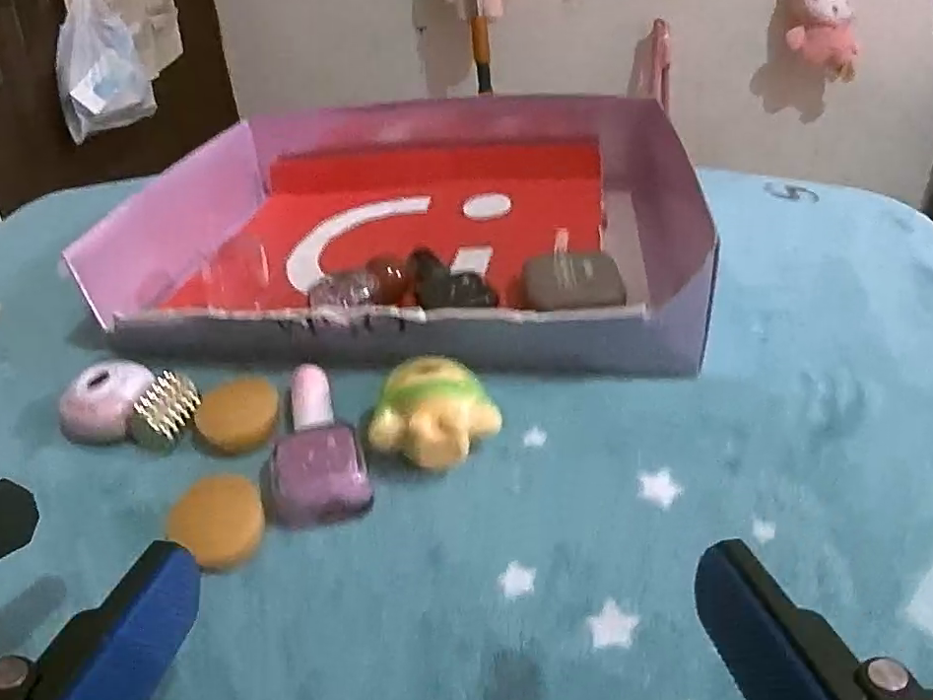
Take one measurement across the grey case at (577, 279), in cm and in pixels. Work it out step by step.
Actual span ≈ 4.7 cm
Endpoints: (523, 283), (620, 276)
Span in pixels = √((620 − 523)² + (283 − 276)²) = 97 px
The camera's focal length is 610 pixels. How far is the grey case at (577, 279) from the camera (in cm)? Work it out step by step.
Depth = focal length × actual span / span in pixels = 610 × 4.7 / 97 = 29.6 cm
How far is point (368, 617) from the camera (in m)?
0.181
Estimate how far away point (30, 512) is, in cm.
13.3
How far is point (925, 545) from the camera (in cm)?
16.2
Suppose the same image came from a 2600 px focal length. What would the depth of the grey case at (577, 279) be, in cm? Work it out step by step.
Depth = focal length × actual span / span in pixels = 2600 × 4.7 / 97 = 126.0 cm
